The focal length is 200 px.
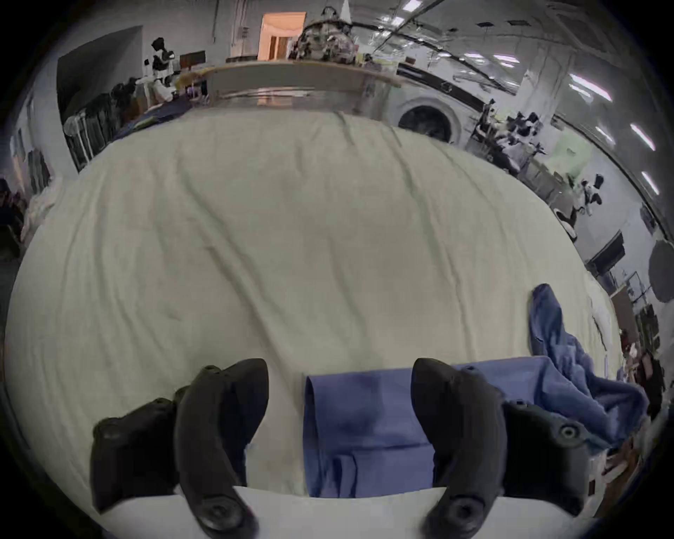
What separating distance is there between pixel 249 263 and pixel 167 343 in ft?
0.326

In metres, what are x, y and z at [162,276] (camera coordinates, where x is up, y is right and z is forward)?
(-0.006, -0.161, 0.138)

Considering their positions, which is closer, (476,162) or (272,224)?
(272,224)

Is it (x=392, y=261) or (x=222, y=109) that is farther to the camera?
(x=222, y=109)

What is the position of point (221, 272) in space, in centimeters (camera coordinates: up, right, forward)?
(-0.2, -10.0, 15.5)

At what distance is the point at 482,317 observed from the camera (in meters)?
0.186

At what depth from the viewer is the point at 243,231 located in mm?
183

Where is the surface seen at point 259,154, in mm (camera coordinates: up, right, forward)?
(185, -124, 270)

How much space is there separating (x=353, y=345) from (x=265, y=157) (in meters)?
0.291

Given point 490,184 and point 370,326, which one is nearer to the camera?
point 370,326

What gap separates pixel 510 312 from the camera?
0.198 m

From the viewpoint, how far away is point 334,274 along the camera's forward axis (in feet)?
0.588

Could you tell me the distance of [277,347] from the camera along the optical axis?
135mm

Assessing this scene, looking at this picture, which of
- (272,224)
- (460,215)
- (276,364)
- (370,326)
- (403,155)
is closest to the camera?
(276,364)

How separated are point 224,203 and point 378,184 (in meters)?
0.213

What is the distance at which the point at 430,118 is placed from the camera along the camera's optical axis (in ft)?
2.903

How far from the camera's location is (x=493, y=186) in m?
0.422

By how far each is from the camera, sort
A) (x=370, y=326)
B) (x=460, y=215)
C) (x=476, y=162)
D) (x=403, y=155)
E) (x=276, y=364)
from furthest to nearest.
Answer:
1. (x=476, y=162)
2. (x=403, y=155)
3. (x=460, y=215)
4. (x=370, y=326)
5. (x=276, y=364)

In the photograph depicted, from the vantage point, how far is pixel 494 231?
0.943ft

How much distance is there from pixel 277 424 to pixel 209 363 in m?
0.065

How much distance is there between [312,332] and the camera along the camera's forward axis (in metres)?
0.147

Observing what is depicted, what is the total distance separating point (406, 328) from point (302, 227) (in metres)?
0.141

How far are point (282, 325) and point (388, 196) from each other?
221mm
